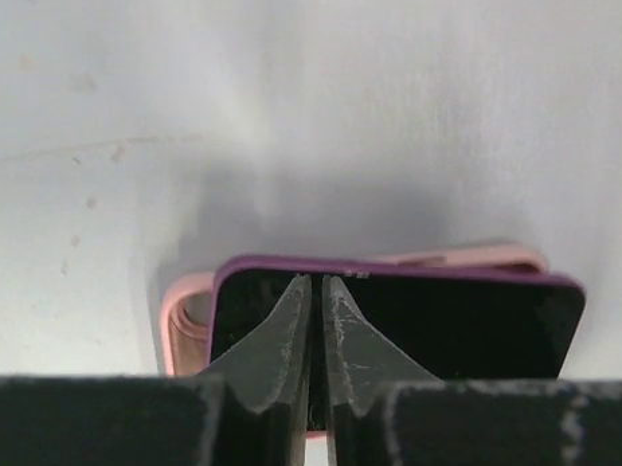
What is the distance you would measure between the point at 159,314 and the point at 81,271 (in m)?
0.032

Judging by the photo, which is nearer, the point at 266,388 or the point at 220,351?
the point at 266,388

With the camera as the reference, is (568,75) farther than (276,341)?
Yes

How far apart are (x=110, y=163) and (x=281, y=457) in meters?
0.144

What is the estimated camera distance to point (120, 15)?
0.159 m

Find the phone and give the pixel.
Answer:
(454, 327)

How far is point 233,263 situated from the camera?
0.623 ft

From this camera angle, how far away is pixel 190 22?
0.534 ft

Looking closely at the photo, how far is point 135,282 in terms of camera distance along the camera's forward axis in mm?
192

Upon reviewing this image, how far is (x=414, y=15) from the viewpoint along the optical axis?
0.173m

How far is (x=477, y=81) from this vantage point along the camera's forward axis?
0.185m

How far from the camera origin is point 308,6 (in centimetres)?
16.7

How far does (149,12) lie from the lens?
160 mm

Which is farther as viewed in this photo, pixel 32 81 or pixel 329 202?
pixel 329 202

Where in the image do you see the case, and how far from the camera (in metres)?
(187,327), 0.198 metres

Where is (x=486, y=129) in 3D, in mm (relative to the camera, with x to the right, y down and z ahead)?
(65, -39, 192)

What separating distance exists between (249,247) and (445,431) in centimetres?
16.5

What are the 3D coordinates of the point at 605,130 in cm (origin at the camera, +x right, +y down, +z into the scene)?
(11.5, -4.0, 20.1)

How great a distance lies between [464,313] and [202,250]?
0.331ft
